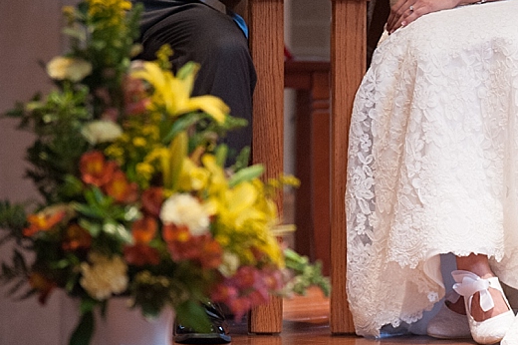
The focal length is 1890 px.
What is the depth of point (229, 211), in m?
2.96
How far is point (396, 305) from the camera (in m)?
4.25
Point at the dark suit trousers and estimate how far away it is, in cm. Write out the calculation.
Location: (210, 55)
Edge pixels: (164, 9), (250, 143)
Size in the image = sqrt((250 - 164)**2 + (143 - 9)**2) = 159 px
Real size ~ 35.4 cm
Depth = focal length * real size / size in the image = 1890 * 35.4 / 159 = 420.8 cm
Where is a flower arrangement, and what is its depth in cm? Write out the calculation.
Location: (136, 185)
Edge pixels: (65, 9), (208, 326)
Size in the image = sqrt((208 - 65)**2 + (326 - 9)**2) = 348 px
Real size ~ 54.7 cm
Depth = focal length * real size / size in the image = 1890 * 54.7 / 348 = 297.1 cm
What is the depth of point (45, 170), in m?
3.00
